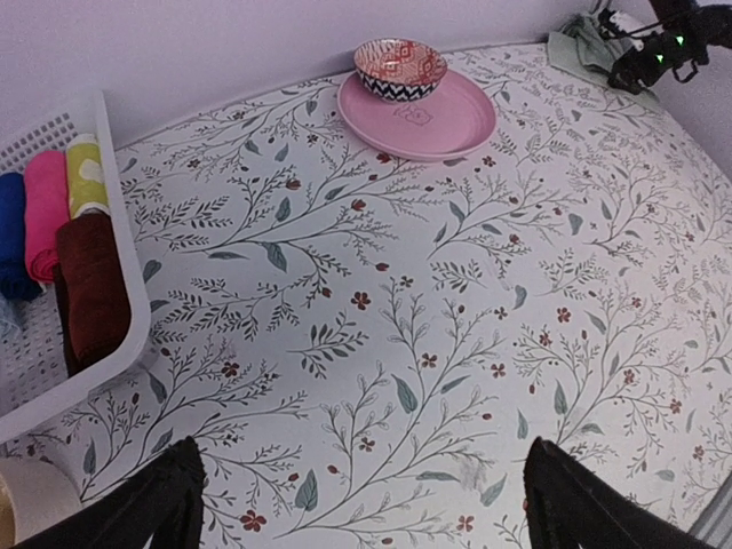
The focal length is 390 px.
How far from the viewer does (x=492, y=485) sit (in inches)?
10.58

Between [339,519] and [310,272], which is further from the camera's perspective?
[310,272]

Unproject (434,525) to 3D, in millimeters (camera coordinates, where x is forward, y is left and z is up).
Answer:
(253, -55, -198)

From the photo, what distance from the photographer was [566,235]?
0.39 metres

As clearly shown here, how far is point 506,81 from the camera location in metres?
0.53

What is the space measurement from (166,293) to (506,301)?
31.9 cm

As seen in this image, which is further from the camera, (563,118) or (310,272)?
(563,118)

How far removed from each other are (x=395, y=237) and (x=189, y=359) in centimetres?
22.2

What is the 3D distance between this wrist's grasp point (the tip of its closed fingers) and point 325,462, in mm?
208

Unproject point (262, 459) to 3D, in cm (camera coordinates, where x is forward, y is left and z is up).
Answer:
(27.3, 7.8, -14.8)

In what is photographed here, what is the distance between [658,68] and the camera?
44.3cm

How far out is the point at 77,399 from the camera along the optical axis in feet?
0.62

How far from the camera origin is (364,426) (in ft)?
0.95

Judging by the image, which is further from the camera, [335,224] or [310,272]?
[335,224]

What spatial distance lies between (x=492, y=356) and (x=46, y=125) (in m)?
0.53

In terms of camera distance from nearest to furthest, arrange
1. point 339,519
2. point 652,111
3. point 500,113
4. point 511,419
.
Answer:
point 339,519 < point 511,419 < point 500,113 < point 652,111

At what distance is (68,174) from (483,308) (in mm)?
445

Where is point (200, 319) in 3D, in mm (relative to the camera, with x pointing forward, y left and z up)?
(326, 144, -45)

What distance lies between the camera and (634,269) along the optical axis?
374 mm

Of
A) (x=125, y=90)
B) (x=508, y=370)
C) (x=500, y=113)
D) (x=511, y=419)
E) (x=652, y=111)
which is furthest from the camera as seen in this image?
(x=652, y=111)

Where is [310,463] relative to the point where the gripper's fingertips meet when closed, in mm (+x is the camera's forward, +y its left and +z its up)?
(181, 40, -98)

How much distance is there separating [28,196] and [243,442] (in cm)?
33.7

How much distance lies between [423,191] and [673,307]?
1.068ft

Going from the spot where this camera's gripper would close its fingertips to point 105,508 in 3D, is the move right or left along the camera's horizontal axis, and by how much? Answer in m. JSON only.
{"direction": "left", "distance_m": 0.051}

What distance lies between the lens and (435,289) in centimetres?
35.1

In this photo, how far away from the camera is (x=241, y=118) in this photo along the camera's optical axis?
454mm

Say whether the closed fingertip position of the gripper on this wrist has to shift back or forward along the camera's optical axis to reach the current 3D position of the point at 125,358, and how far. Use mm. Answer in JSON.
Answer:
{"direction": "forward", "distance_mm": 110}
